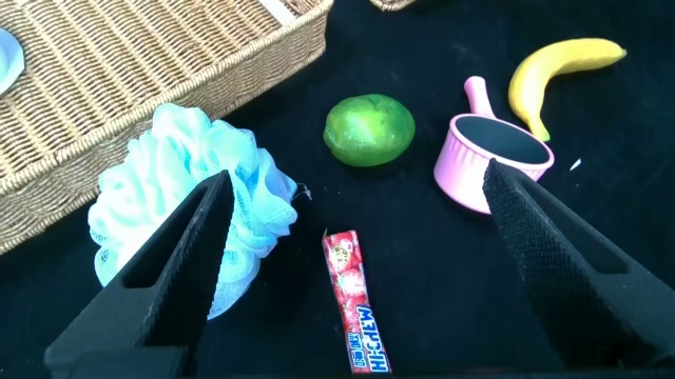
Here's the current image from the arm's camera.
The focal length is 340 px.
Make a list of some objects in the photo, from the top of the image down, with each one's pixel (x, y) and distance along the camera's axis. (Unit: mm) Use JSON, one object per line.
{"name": "wicker basket", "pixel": [94, 78], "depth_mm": 319}
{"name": "yellow banana", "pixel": [527, 85], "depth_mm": 355}
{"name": "green lime", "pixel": [372, 130], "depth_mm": 281}
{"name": "pink toy pot", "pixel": [478, 137], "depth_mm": 313}
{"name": "light blue bath pouf", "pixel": [182, 148], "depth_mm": 205}
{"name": "red candy pack", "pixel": [366, 351], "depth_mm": 258}

